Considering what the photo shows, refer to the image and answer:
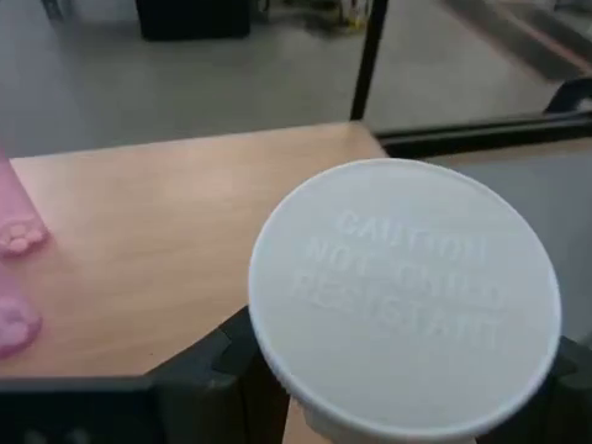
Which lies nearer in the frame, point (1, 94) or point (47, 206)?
point (47, 206)

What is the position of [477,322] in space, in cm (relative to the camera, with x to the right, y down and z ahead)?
(2.9, 1.6, 6.0)

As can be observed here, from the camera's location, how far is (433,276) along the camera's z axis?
6.5 cm

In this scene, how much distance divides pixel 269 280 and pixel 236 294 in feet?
0.394

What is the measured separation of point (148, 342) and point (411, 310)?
132 mm

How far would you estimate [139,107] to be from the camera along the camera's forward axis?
1.793 m

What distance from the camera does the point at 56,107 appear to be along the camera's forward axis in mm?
1752

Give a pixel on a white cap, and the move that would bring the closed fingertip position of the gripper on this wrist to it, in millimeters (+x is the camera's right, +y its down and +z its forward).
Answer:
(405, 302), offset (-3, -7, -45)

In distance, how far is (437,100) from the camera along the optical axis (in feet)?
6.349

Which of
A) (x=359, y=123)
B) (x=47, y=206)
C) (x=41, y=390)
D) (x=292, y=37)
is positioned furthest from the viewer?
(x=292, y=37)

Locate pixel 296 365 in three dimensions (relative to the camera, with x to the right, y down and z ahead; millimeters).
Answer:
(0, 21, 59)

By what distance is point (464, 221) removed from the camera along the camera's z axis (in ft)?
0.228

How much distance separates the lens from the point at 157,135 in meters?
1.673

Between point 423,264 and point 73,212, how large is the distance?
193 millimetres

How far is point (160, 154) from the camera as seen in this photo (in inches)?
9.63

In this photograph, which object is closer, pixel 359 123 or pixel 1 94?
pixel 359 123

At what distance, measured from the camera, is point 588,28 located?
286.0 centimetres

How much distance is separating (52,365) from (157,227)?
0.074m
